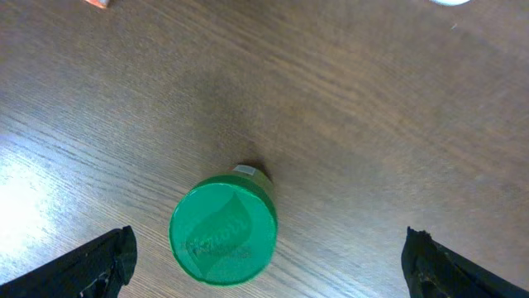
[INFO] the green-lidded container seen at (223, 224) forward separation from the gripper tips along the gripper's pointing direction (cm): 5.5
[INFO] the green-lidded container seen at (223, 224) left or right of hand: left
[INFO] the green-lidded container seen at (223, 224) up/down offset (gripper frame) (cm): 3.7 down
